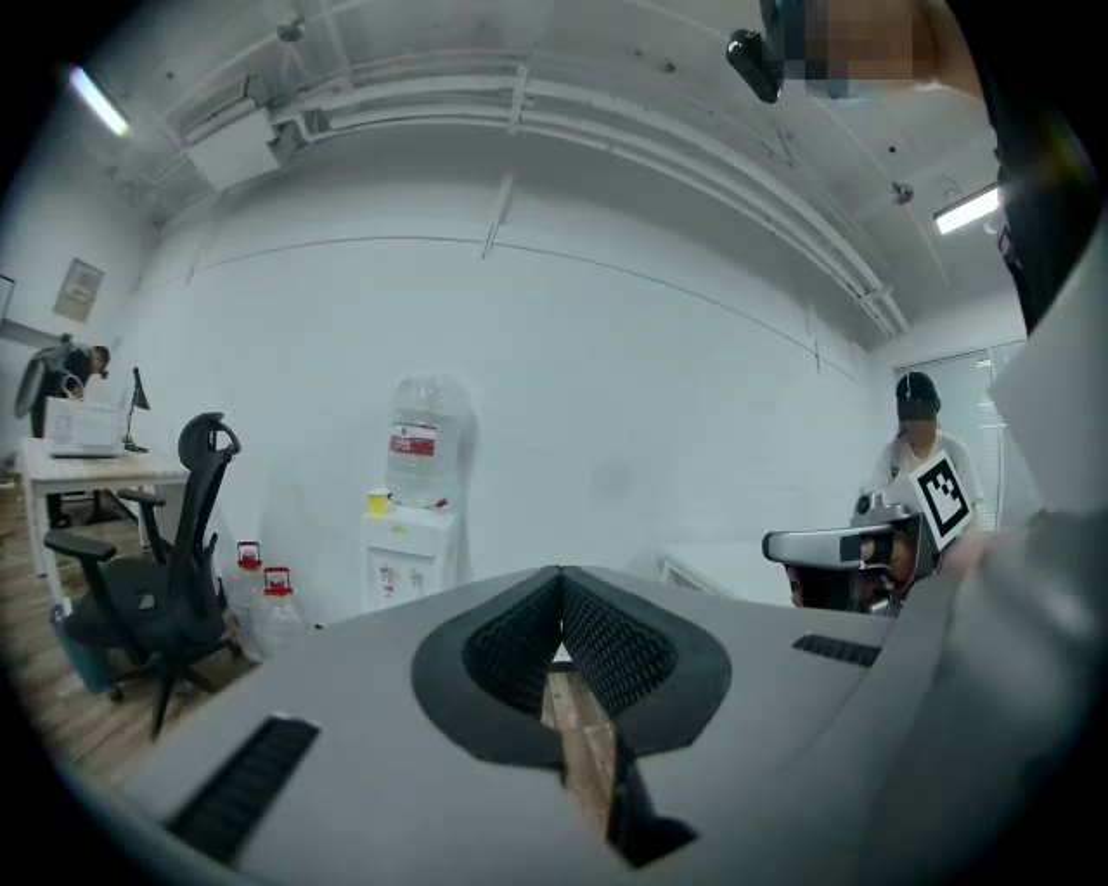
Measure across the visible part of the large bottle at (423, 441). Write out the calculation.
Real size ≈ 24.2 cm
Opposite edges: (389, 437), (458, 445)
Size in the image = √((458 − 389)² + (445 − 437)²) = 69 px
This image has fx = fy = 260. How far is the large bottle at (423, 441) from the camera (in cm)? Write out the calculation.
Depth = focal length × real size ÷ size in the image = 260 × 24.2 ÷ 69 = 91.2 cm
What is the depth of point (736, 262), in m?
1.420
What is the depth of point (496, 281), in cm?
113.0
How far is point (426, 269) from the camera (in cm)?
107.6
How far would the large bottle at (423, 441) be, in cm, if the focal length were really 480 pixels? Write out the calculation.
Depth = focal length × real size ÷ size in the image = 480 × 24.2 ÷ 69 = 168.3 cm
